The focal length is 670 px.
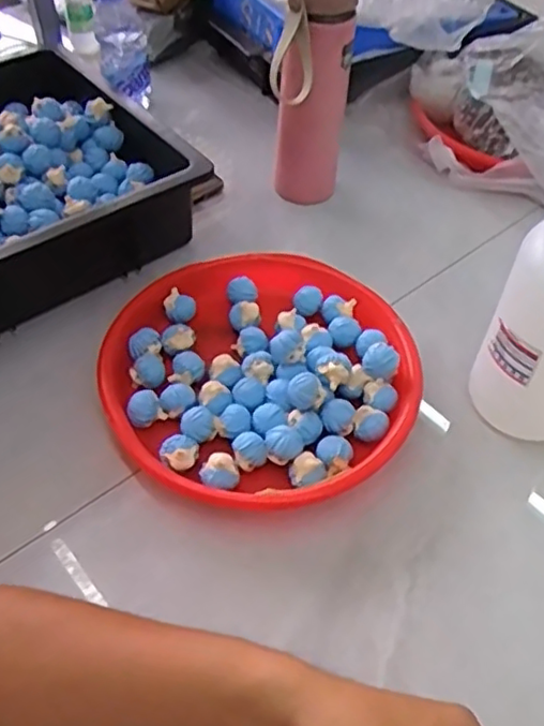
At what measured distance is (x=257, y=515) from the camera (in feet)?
1.521

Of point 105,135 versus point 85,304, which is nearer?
point 85,304

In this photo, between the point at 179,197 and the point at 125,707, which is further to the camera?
the point at 179,197

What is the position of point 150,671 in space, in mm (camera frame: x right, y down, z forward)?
(-65, 164, 360)

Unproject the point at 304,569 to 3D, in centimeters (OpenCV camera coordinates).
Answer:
(2.2, 13.9, 45.3)

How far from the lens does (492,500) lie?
49.9 cm

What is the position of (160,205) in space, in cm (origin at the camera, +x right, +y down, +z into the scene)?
(-10.1, -14.2, 59.7)

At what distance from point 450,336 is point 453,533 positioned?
18.7cm

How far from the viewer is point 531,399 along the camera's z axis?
490 mm

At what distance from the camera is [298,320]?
1.901 feet

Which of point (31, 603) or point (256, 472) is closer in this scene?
point (31, 603)

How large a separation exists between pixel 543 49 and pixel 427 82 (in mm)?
127

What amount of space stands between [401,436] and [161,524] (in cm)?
18.7

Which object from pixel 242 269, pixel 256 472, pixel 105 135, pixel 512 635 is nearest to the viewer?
pixel 512 635

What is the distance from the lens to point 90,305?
2.006 feet

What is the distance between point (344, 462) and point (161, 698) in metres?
0.202

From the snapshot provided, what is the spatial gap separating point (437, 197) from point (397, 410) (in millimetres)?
328

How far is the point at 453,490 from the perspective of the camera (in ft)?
1.641

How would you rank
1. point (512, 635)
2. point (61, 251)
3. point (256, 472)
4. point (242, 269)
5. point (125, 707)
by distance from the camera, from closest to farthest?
point (125, 707) < point (512, 635) < point (256, 472) < point (61, 251) < point (242, 269)

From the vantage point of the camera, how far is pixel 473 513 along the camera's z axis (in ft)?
1.613

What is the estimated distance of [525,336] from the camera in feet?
1.519

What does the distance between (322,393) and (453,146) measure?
0.377 m

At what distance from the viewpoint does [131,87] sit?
0.794 m
